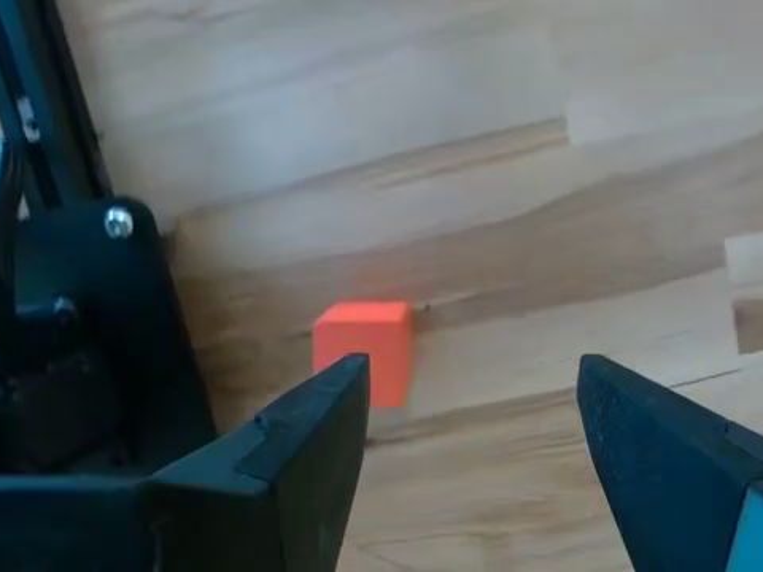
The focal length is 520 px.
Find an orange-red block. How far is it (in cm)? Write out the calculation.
Location: (363, 326)
Opposite edges: (313, 354), (410, 354)
Apparent size = 410 - 313 = 97 px
Physical size ~ 3.2 cm
Depth = focal length * physical size / apparent size = 520 * 3.2 / 97 = 17.2 cm
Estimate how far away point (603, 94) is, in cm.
17.9
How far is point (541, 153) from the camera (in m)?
0.183
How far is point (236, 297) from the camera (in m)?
0.198
